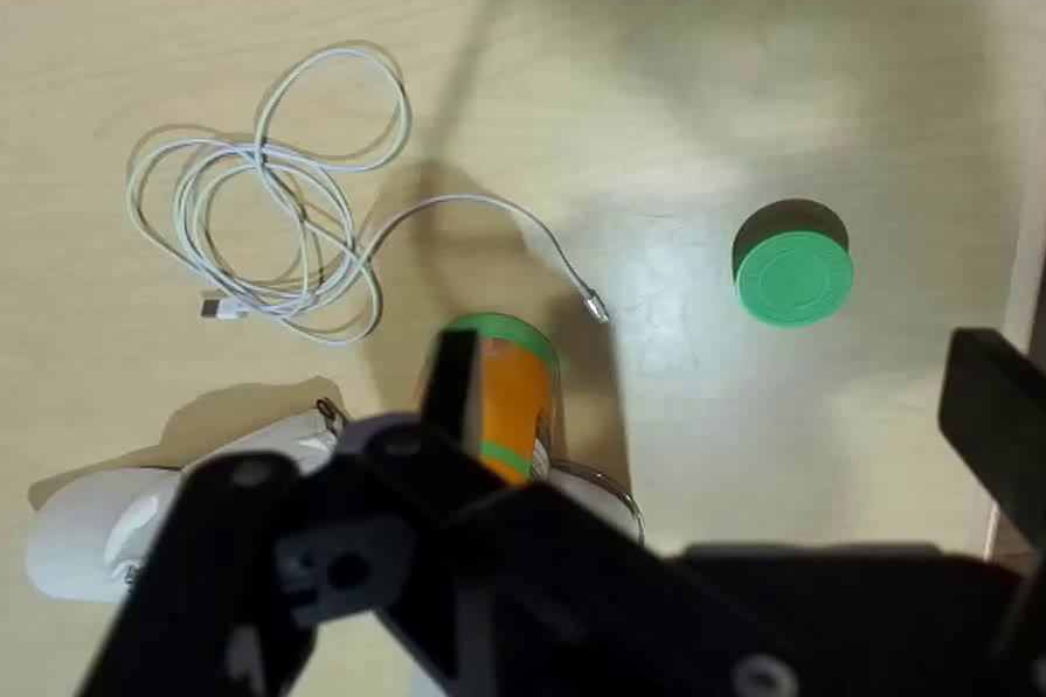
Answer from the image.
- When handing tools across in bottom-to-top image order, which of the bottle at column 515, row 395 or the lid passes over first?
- The bottle
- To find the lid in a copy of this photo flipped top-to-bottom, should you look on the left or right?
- Right
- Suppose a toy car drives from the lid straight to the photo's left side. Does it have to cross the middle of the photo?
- Yes
